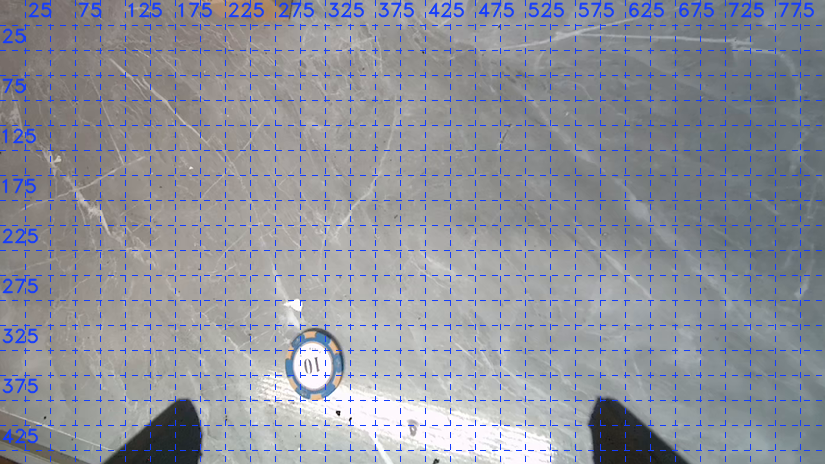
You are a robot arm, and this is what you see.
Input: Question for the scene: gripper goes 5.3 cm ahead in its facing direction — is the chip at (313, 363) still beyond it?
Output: yes
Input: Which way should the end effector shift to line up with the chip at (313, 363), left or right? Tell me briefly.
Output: Going by the photo, left.
